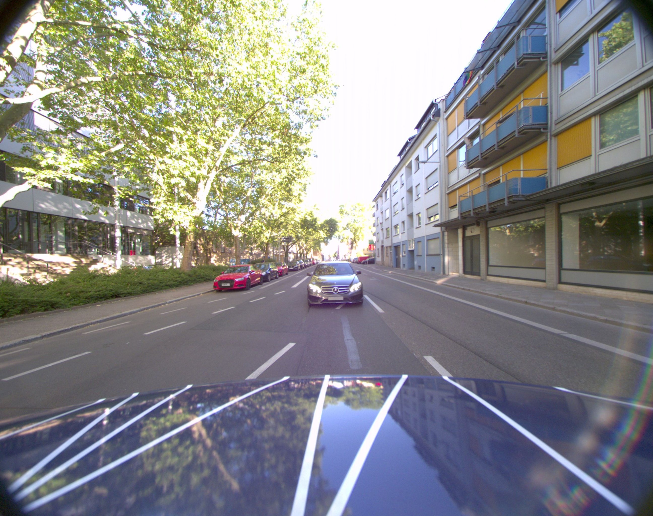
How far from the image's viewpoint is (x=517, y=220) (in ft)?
35.2

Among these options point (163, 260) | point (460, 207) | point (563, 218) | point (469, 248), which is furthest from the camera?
point (163, 260)

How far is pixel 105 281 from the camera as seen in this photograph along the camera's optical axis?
1035cm

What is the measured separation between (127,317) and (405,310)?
901cm

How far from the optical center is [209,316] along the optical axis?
24.2 feet

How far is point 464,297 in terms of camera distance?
9706mm

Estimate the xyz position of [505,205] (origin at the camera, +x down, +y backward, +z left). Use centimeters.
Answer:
(-228, -945, -733)

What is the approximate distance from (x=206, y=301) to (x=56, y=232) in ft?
64.8

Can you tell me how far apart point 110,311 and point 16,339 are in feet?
9.21

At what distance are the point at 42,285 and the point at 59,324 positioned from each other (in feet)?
11.1

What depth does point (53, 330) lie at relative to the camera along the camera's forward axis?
19.9ft

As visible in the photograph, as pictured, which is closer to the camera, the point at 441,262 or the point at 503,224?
the point at 503,224

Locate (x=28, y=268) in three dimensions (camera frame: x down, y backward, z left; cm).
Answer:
(42, -1135, 1483)

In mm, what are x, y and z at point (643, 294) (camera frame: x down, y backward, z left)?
(961, -6497, -8937)

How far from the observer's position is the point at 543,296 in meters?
8.53

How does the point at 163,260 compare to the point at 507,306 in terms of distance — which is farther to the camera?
the point at 163,260

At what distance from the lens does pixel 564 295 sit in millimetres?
8428

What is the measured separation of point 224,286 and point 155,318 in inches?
173

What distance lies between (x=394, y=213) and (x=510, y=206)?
22.8 meters

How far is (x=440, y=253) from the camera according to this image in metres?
18.2

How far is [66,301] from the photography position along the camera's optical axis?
791 cm

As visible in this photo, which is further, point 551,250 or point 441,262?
point 441,262

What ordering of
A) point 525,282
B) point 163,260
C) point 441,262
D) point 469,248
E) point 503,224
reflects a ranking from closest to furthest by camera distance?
point 525,282
point 503,224
point 469,248
point 441,262
point 163,260
